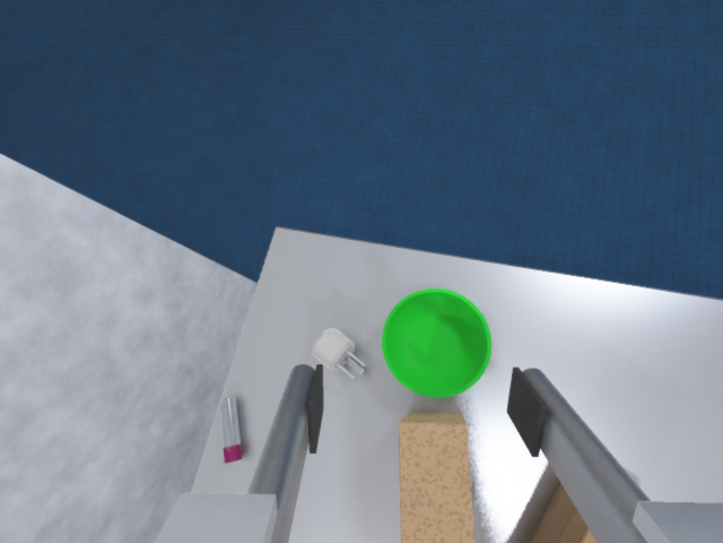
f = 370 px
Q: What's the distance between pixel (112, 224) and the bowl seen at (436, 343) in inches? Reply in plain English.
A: Close to 19.9 in.
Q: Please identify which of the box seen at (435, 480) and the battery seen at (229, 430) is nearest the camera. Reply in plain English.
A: The box is closer to the camera.
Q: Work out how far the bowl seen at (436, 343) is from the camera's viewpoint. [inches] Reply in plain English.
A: Close to 11.9 in.
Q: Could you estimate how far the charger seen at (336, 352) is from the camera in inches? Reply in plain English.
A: Somewhere near 11.3 in.
